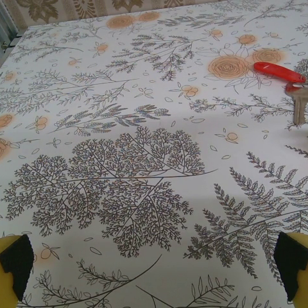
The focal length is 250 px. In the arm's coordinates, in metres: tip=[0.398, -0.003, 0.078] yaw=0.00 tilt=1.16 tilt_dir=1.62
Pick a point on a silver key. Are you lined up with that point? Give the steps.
Silver key: pixel (298, 98)
Where the gripper would land if lowered straight down: (167, 285)
Gap right in the picture ≈ 0.121 m
Gap up in the picture ≈ 0.139 m
Picture right, in the arm's axes = (cos(yaw), sin(yaw)) = (cos(0.00), sin(0.00)) = (1.000, 0.000)
Picture up, in the arm's axes = (-sin(yaw), cos(yaw)) = (0.000, 1.000)
Move = gap right × picture right + gap up × picture up = 0.121 × (1.000, 0.000) + 0.139 × (0.000, 1.000) = (0.121, 0.139) m
Target = tip + move = (0.398, -0.003) + (0.121, 0.139) = (0.519, 0.136) m
Distance to move = √(0.121² + 0.139²) = 0.184 m
Lined up (within 0.02 m)? 0.184 ≥ 0.02, so no
